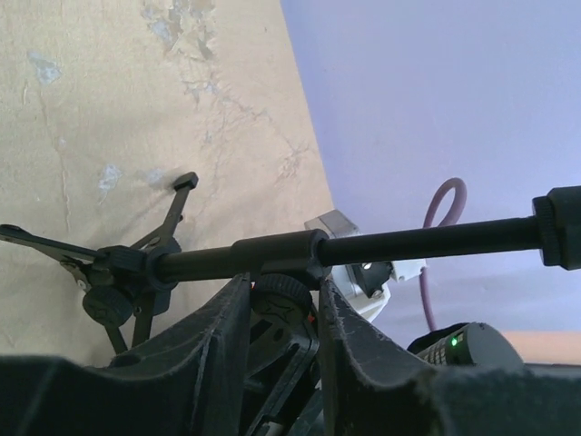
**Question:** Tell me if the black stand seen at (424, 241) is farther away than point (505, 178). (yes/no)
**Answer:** No.

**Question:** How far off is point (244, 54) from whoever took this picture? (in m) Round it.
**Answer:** Approximately 0.41 meters.

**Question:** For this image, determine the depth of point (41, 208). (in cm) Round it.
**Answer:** I'd say 22 centimeters.

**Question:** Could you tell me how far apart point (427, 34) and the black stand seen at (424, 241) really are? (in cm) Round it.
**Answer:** About 42 centimeters apart.

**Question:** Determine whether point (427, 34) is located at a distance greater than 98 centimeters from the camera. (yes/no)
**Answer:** No.

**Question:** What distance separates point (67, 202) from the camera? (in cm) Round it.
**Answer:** Roughly 23 centimeters from the viewpoint.

